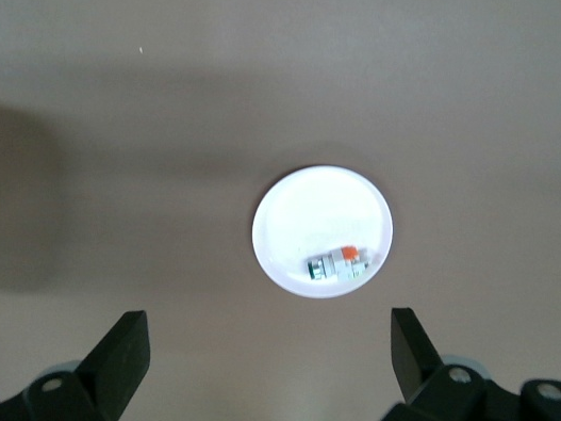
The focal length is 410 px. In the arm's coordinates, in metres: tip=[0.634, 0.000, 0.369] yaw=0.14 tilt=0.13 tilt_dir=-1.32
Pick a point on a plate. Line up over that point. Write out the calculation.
Plate: pixel (322, 210)
Going straight down, the gripper lands at: (281, 143)
Error right in the image ≈ 0.052 m
Error up in the image ≈ -0.090 m
Image right, in the arm's axes = (cos(yaw), sin(yaw)) = (cos(0.14), sin(0.14)) = (0.990, 0.140)
Image up, in the arm's axes = (-sin(yaw), cos(yaw)) = (-0.140, 0.990)
Move = error right · image right + error up · image up = 0.052 · (0.990, 0.140) + (-0.090) · (-0.140, 0.990) = (0.064, -0.082) m
Goal = tip + move = (0.634, 0.000) + (0.064, -0.082) = (0.698, -0.082) m
Length of the move = √(0.064² + (-0.082)²) = 0.104 m
Lined up to begin with (within 0.02 m)? 0.104 ≥ 0.02, so no
